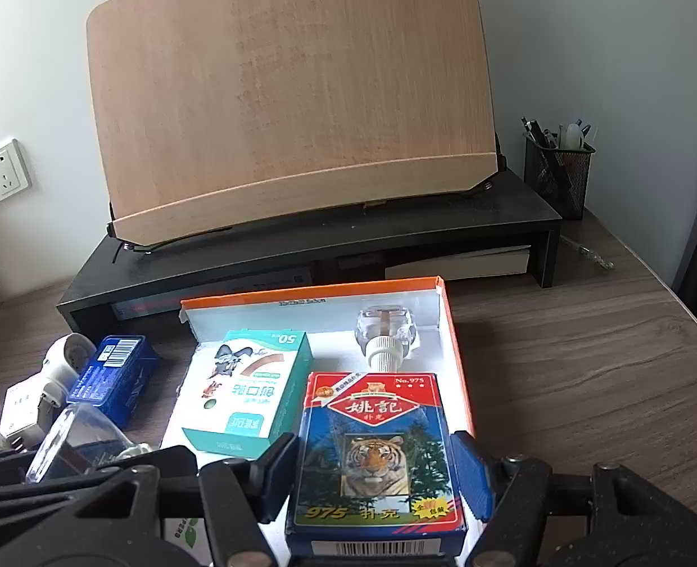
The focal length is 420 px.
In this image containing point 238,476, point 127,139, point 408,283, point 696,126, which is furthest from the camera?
point 696,126

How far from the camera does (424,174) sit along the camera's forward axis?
377mm

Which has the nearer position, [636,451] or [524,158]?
[636,451]

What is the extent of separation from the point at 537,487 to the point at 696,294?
818 mm

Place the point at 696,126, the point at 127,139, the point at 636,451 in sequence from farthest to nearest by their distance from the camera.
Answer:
the point at 696,126 > the point at 127,139 > the point at 636,451

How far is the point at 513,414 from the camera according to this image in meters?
0.27

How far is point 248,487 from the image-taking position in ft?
0.30

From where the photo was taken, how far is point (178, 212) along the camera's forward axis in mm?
380

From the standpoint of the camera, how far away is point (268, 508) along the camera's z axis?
9.1 centimetres

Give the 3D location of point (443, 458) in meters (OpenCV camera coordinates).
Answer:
(0.031, 0.056, 0.125)

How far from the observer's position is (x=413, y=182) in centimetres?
37.9

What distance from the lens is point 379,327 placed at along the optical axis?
33.2 cm

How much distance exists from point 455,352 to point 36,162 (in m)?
0.62

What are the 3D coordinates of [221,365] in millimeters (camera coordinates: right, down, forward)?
(-98, 61, 307)

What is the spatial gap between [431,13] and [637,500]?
0.41 meters

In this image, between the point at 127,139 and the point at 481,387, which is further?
the point at 127,139

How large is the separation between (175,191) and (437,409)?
345 millimetres

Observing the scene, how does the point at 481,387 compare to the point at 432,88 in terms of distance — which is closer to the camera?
the point at 481,387

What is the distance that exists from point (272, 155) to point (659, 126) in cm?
58.9

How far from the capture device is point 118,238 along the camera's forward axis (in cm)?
38.5

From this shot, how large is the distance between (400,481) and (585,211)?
1.729ft

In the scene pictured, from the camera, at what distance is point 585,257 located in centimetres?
42.0

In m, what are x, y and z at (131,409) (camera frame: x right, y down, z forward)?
(-0.194, 0.105, 0.323)
